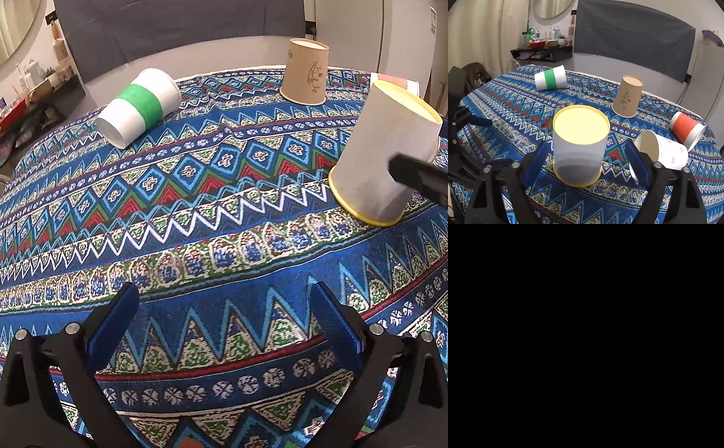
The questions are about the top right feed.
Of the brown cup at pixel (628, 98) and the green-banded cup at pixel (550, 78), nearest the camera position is the brown cup.
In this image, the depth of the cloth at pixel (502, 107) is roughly 244 mm.
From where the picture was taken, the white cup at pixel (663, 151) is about 109 mm away.
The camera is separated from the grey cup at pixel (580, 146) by 86 mm.
